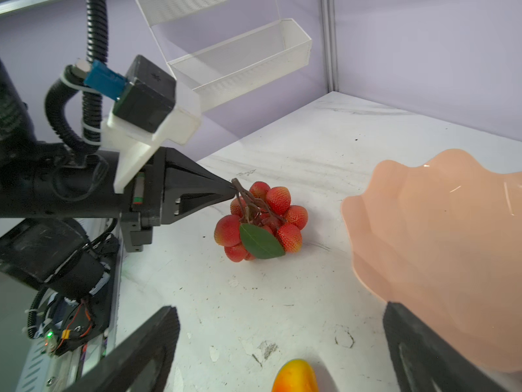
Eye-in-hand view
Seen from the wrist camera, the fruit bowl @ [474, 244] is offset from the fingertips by 0.246 metres to the right.
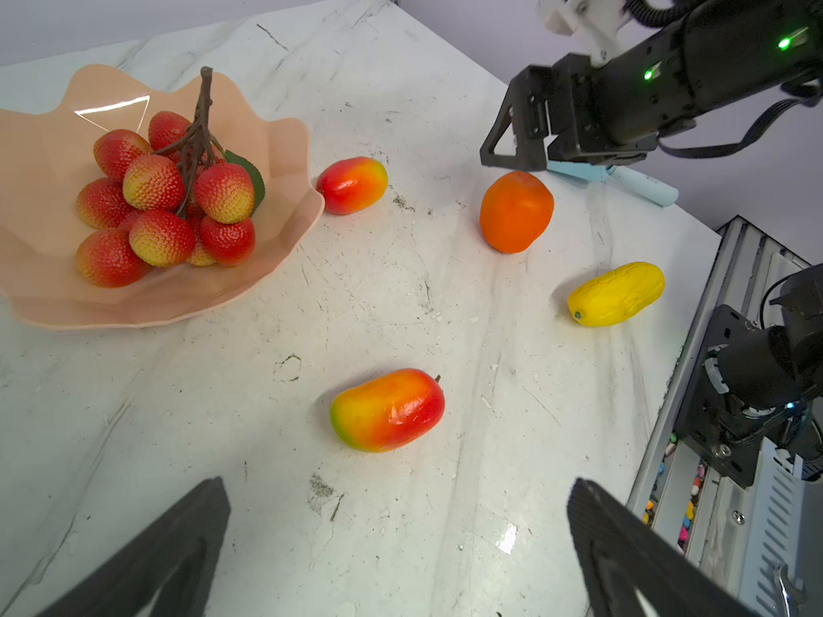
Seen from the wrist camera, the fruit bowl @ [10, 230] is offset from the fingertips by 0.269 metres to the left.
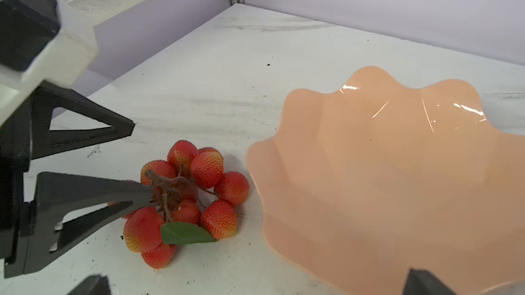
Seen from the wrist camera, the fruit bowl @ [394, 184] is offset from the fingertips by 0.150 metres to the right.
